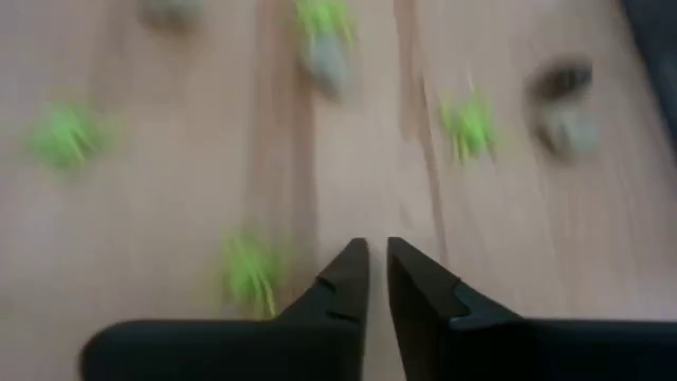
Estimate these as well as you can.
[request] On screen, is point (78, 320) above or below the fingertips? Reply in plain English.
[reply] In the frame, point (78, 320) is below the fingertips.
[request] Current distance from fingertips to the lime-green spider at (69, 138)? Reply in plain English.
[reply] My estimate: 10.6 centimetres.
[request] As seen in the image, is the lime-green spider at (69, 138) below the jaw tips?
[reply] No.
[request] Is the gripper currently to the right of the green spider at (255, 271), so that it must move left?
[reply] yes
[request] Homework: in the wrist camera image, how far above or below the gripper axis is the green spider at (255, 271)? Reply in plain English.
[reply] 0.8 centimetres down.
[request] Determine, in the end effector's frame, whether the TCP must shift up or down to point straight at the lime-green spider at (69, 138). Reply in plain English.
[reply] Move up.
